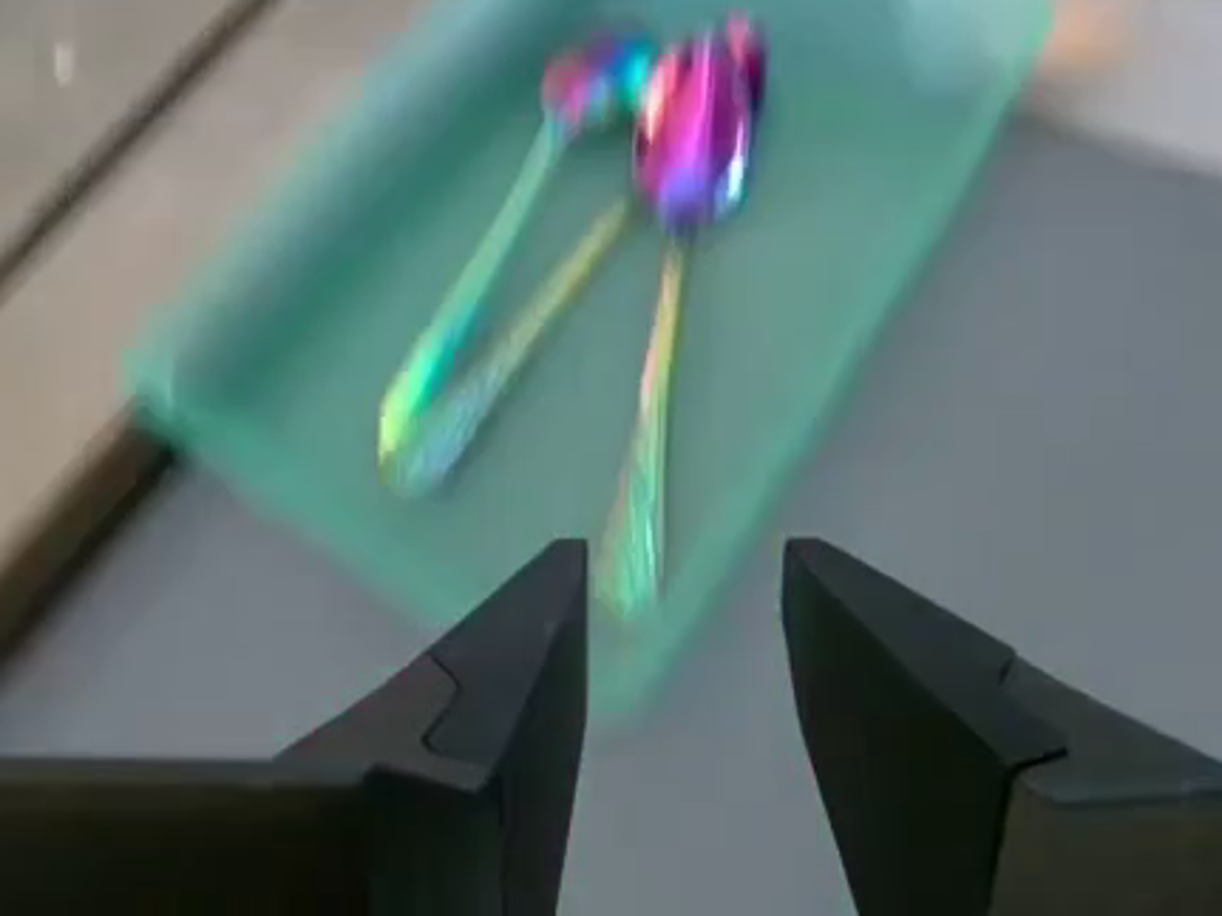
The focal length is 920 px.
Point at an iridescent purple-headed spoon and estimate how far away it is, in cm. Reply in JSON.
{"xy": [693, 131], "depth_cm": 32.2}
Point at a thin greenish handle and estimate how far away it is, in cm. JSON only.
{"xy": [630, 560], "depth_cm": 28.7}
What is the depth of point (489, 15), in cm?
34.7
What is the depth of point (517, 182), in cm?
35.2
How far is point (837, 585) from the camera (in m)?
0.09
